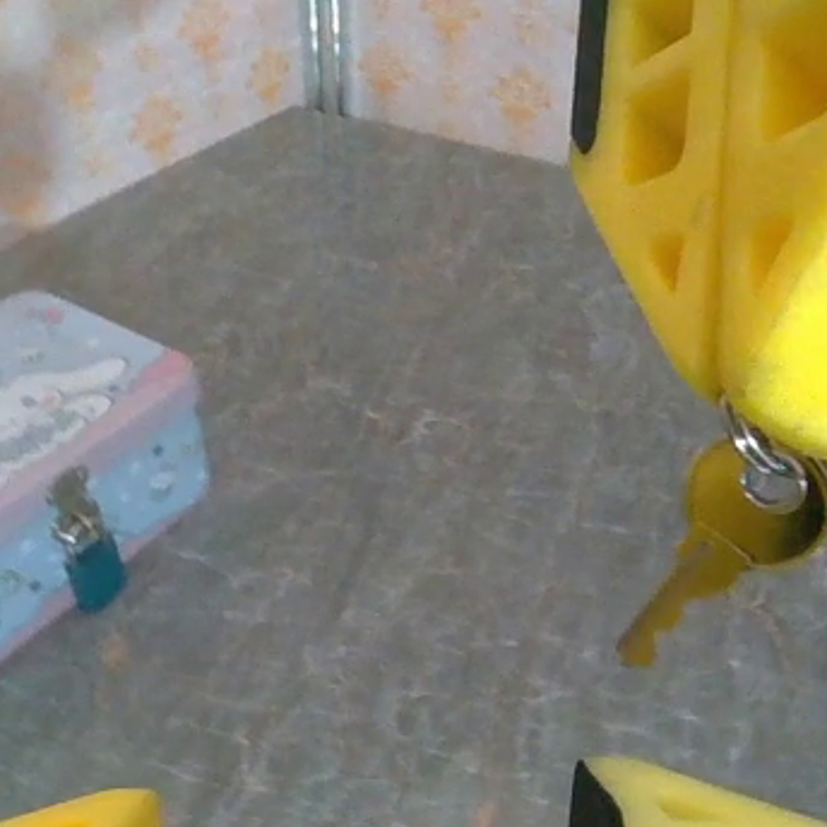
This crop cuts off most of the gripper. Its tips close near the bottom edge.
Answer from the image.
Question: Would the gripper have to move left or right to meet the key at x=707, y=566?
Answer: right

